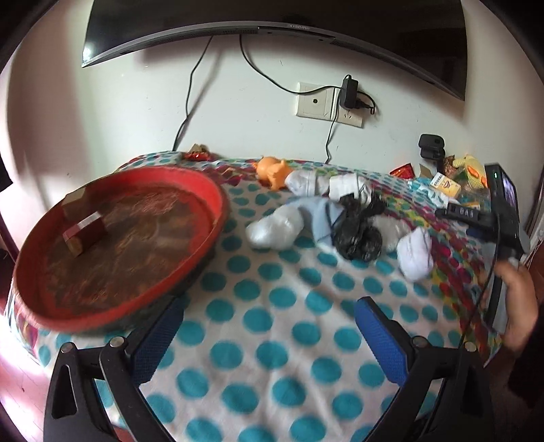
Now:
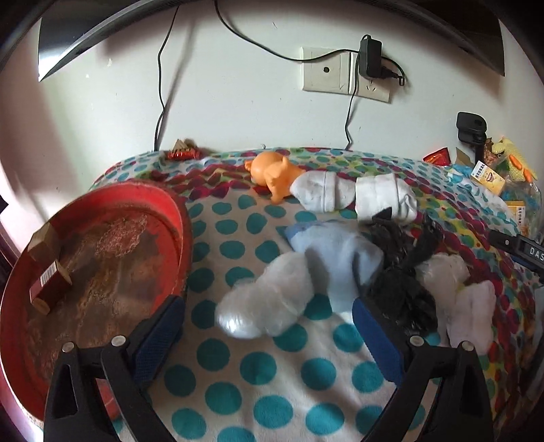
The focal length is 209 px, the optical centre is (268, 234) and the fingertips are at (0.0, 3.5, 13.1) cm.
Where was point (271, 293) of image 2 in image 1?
[280, 219]
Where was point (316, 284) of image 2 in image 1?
[305, 220]
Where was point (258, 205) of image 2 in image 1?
[262, 189]
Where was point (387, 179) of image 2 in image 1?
[351, 176]
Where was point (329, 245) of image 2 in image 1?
[311, 204]
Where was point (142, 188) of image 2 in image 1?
[175, 171]
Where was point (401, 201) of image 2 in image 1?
[360, 189]
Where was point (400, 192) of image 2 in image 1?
[360, 183]
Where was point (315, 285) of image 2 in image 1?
[304, 220]
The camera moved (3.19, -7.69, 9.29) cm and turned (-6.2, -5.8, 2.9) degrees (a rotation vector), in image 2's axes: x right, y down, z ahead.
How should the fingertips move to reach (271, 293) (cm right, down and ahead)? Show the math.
Match in image 1: (280, 219)
Lens distortion: small
With the camera's turn undone = (280, 219) rotated by (6.2, 5.8, -2.9) degrees = (300, 195)
Shift in y = 195 - 293 = -98 px
Pixels from centre = 195 - 234 = -39 px
Depth = (focal length * move down - pixels from centre * move ahead) / shift = (209 * (-7.69) - (-39) * 9.29) / (-98) = (-1607.21 - (-362.31)) / (-98) = -1244.9 / (-98) = 12.7 cm
Right of the camera = (x - centre x) * depth / focal length = (271 - 268) * 12.7 / 209 = 0.2 cm
Down from the camera = (y - centre y) * depth / focal length = (293 - 234) * 12.7 / 209 = 3.6 cm
From the fingertips = (right, down, depth) - fingertips = (0.2, 3.6, 12.7) - (0.0, 3.5, 13.1) = (0.2, 0.1, -0.4) cm
Would the fingertips close on that exact spot? yes
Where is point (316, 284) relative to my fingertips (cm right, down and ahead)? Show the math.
Match in image 1: (305, 220)
Lens distortion: small
With the camera's turn undone = (305, 220) rotated by (6.2, 5.8, -2.9) degrees = (327, 194)
Shift in y = 194 - 284 = -90 px
Pixels from centre = 194 - 234 = -40 px
Depth = (focal length * move down - pixels from centre * move ahead) / shift = (209 * (-7.69) - (-40) * 9.29) / (-90) = (-1607.21 - (-371.6)) / (-90) = -1235.61 / (-90) = 13.7 cm
Right of the camera ≈ 3.3 cm
Down from the camera ≈ 3.4 cm
From the fingertips = (right, down, depth) - fingertips = (3.3, 3.4, 13.7) - (0.0, 3.5, 13.1) = (3.3, -0.1, 0.6) cm
Would the fingertips close on that exact spot? maybe
